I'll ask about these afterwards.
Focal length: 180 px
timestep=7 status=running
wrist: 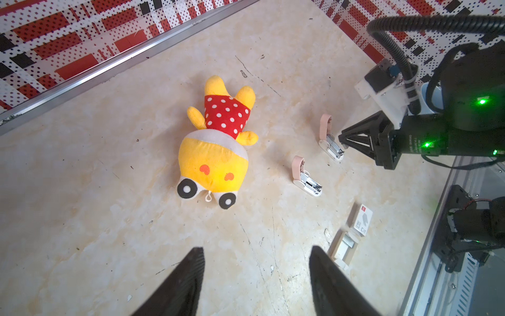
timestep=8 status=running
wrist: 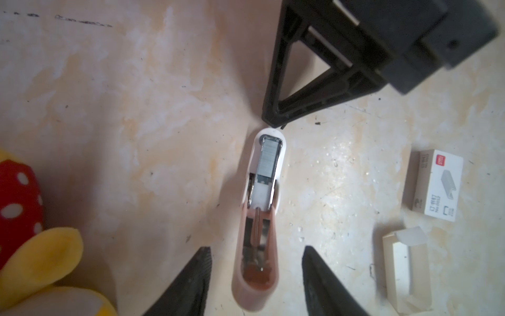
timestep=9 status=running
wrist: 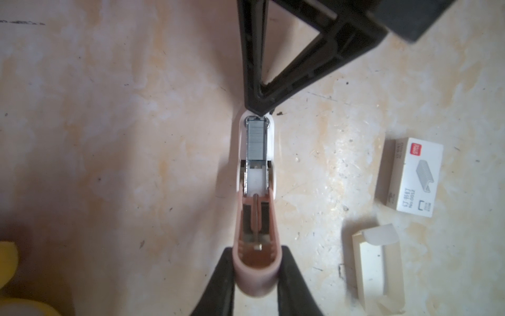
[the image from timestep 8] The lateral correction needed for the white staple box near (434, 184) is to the right.
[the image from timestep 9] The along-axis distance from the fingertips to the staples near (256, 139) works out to six centimetres.
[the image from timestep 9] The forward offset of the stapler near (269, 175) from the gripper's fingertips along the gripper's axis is five centimetres.
